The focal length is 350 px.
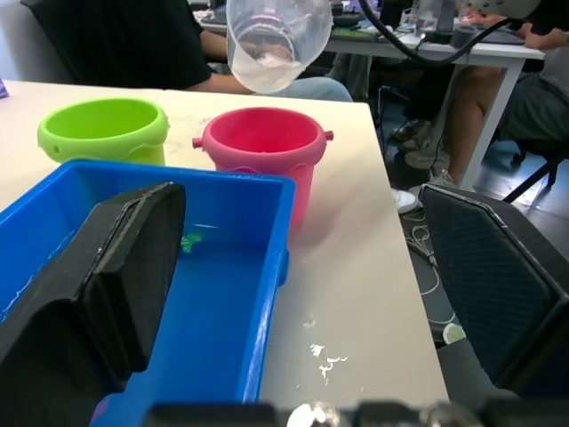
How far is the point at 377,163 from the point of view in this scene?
1.575 feet

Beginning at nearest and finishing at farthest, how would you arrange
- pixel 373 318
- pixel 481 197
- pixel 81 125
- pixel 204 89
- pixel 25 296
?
pixel 25 296, pixel 481 197, pixel 373 318, pixel 81 125, pixel 204 89

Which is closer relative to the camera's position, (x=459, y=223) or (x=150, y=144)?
(x=459, y=223)

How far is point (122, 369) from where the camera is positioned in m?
0.066

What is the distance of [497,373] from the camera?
0.068 meters

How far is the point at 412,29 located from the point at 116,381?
138.3 cm

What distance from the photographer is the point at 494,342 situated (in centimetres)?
6.9

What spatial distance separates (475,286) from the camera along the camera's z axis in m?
0.074

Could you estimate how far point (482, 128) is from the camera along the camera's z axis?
4.027ft

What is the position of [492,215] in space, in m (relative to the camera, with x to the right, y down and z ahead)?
(0.042, 0.001, 0.071)

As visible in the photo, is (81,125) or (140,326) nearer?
(140,326)

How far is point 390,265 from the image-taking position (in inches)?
12.54

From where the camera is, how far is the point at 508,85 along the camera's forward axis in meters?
1.087

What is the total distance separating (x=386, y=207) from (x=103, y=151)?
29.3 cm

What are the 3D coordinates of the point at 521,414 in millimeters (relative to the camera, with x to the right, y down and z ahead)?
(30, 26, 45)

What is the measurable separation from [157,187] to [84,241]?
0.078 ft

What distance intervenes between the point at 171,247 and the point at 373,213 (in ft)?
1.066

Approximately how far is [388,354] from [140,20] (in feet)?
3.063

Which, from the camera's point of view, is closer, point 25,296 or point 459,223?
point 25,296

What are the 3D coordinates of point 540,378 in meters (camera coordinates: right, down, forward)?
(0.045, 0.030, 0.061)

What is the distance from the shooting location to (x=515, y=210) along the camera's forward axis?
7.2 centimetres

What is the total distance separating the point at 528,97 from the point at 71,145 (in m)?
1.406

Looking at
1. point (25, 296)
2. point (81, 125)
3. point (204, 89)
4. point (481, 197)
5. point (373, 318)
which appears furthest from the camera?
point (204, 89)
